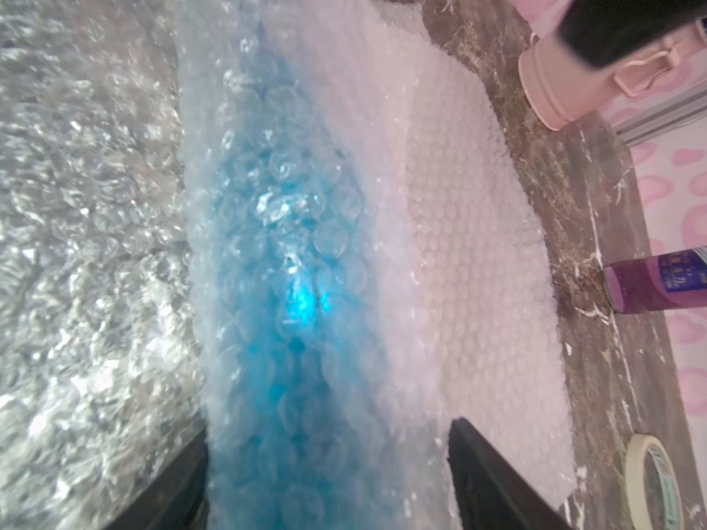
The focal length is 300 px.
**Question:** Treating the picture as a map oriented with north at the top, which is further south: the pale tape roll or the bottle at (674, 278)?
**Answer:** the pale tape roll

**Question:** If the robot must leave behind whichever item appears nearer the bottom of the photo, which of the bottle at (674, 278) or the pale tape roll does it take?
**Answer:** the bottle

